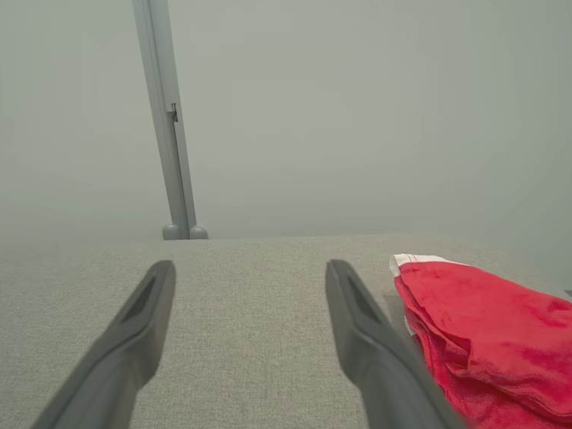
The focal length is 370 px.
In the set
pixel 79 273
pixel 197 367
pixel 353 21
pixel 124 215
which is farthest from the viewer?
pixel 124 215

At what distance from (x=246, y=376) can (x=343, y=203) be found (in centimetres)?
55.9

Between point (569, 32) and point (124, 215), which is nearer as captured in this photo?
point (569, 32)

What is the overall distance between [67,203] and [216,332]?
0.65 metres

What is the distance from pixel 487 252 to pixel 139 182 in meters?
0.65

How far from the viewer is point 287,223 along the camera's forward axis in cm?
81.8

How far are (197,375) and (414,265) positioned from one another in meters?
0.21

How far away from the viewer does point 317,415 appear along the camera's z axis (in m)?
0.25

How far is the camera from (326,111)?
2.362ft

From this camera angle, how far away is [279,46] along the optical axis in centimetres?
66.9

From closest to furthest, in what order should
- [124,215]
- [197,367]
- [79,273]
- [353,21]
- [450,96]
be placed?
[197,367] < [79,273] < [353,21] < [450,96] < [124,215]

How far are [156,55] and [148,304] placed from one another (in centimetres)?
70.8

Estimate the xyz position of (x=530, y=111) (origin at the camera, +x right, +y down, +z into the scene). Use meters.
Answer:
(0.441, -0.185, 0.731)

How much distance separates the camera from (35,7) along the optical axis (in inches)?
24.97

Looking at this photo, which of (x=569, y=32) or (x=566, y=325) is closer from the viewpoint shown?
(x=566, y=325)

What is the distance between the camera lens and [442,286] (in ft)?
1.07

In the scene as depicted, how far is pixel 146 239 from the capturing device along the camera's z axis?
0.84m

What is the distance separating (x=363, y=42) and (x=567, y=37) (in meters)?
0.34

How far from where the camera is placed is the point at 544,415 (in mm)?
240

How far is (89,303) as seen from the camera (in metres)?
0.36

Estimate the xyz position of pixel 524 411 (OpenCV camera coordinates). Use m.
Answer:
(0.152, 0.126, 0.244)

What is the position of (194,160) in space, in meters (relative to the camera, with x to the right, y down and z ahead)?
(-0.188, -0.108, 0.751)
